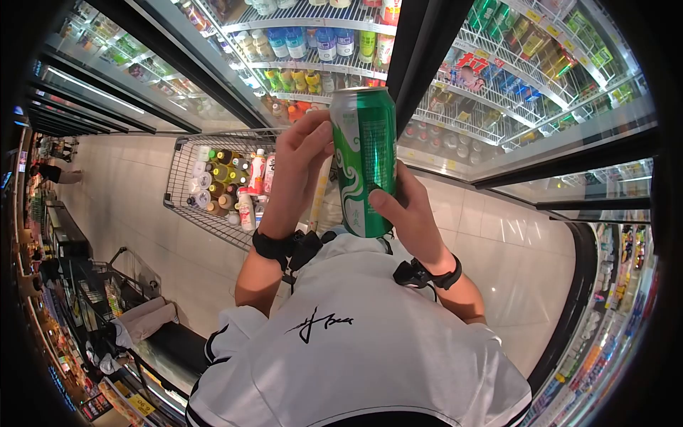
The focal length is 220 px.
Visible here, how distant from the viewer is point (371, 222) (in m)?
0.255

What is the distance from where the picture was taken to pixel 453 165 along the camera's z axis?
110.4cm

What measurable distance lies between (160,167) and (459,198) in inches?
101.63

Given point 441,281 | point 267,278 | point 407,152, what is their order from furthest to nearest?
point 407,152, point 267,278, point 441,281

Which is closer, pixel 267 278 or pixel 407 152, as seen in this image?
pixel 267 278

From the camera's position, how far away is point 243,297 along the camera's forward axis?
0.333 meters

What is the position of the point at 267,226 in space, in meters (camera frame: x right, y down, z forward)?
(-0.088, 0.026, 0.276)

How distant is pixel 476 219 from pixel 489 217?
14.9 centimetres

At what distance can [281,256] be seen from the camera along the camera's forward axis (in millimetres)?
283

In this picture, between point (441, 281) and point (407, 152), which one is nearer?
point (441, 281)

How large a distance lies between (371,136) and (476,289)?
333 mm

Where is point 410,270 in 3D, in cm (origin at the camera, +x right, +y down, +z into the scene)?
(11.2, 9.5, 30.2)

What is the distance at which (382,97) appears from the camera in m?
0.183

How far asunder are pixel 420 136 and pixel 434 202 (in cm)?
57.9

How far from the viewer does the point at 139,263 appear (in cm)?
159.9

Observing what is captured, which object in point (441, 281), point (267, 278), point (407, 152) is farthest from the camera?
point (407, 152)

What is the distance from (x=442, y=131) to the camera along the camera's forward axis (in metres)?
1.038

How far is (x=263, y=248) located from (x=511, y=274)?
2.078 meters

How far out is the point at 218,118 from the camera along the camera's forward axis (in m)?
1.210

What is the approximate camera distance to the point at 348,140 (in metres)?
0.194

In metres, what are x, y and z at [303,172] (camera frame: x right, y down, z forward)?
(-0.034, -0.036, 0.235)

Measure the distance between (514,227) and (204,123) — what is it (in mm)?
3839
